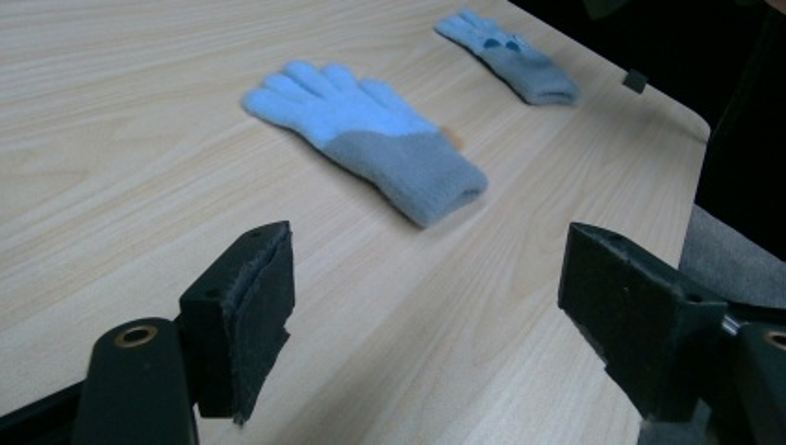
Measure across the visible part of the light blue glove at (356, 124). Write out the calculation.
True size ≈ 13.5 cm
Endpoints: (278, 72), (471, 200)
Size in pixels = √((471 − 278)² + (200 − 72)²) = 232 px
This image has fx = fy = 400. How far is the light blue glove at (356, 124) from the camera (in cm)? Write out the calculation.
Distance = focal length × true size ÷ size in pixels = 400 × 13.5 ÷ 232 = 23.3 cm
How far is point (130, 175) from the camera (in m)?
0.170
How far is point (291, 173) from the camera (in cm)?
19.7
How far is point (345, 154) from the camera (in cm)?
19.8
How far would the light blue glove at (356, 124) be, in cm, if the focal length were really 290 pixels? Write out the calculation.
Distance = focal length × true size ÷ size in pixels = 290 × 13.5 ÷ 232 = 16.9 cm
